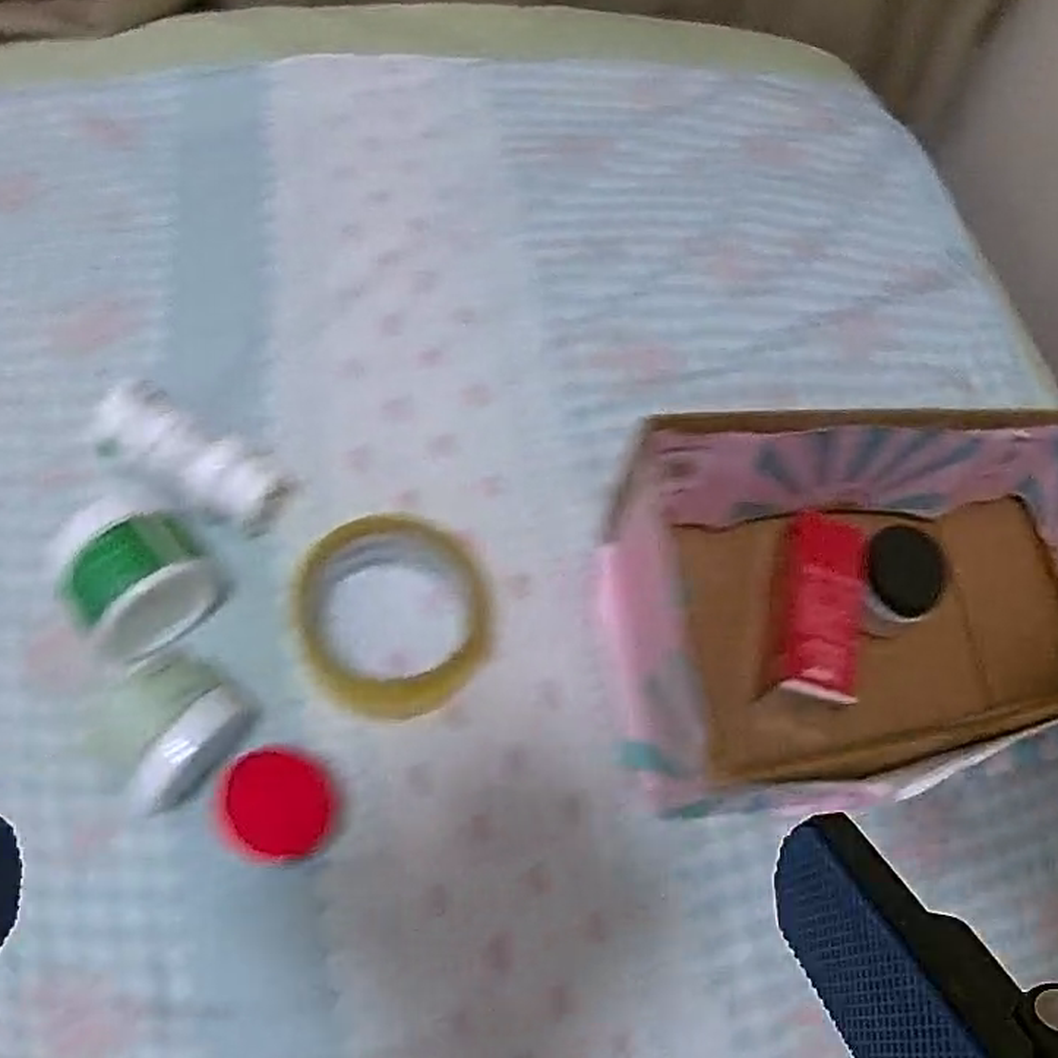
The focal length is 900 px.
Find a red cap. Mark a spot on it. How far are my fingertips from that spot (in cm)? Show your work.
Where the fingertips would meet: at (396, 808), depth ≈ 13.1 cm
Red cap: at (278, 804), depth ≈ 38.9 cm
Ahead = object depth - fingertip depth = 38.9 - 13.1 = 25.8 cm
Right of the fingertips ≈ -5.3 cm
Down from the fingertips ≈ 6.8 cm
Straight-line distance = √(ahead² + right² + down²) = √(25.8² + (-5.3)² + 6.8²) = 27.2 cm
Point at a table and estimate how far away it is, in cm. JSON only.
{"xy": [546, 1055], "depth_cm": 36.8}
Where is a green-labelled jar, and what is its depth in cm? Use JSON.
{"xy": [129, 578], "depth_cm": 40.6}
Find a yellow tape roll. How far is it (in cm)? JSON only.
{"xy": [395, 616], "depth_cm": 46.6}
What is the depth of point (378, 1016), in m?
0.376
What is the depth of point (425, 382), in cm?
52.6
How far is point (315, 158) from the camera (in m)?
0.603
